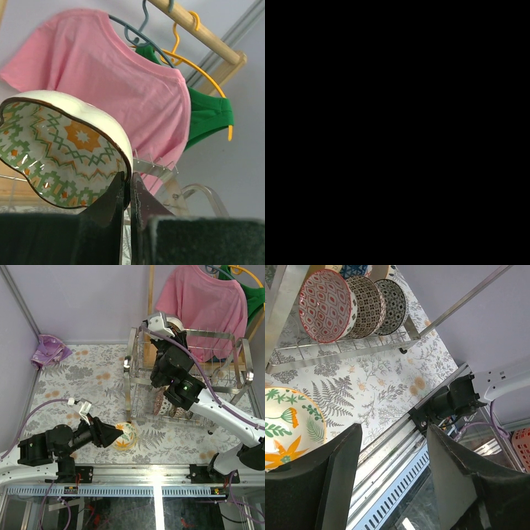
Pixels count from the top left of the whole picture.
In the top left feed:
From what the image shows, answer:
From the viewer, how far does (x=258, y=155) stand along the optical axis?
0.521 m

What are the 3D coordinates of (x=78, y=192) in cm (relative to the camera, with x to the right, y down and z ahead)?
(-4.2, 4.7, 16.5)

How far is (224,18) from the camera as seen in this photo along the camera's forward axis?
0.605m

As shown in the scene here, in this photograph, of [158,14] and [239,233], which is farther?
[158,14]

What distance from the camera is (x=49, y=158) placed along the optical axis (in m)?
0.169

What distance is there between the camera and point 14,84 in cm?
52.5

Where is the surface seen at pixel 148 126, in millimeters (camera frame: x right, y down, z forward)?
(34, -12, 465)

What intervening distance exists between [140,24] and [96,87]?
19.5 centimetres

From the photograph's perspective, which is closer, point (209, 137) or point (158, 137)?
point (158, 137)

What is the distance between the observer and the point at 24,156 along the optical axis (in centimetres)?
15.7

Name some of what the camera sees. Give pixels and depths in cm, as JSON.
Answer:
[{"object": "cream lobed bowl", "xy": [62, 148], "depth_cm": 16.9}]

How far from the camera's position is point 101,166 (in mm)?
160

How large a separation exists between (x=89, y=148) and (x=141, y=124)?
31.3cm

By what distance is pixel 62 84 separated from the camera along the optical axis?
0.514 metres

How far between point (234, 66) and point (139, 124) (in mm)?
298

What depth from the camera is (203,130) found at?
1.381ft

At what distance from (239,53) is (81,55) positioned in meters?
0.386

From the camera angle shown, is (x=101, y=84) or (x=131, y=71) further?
(x=101, y=84)
